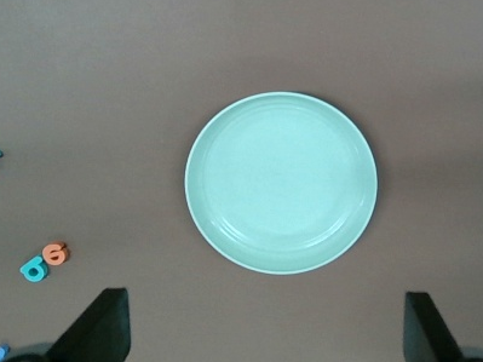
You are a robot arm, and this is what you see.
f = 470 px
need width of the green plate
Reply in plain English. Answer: About 0.198 m.
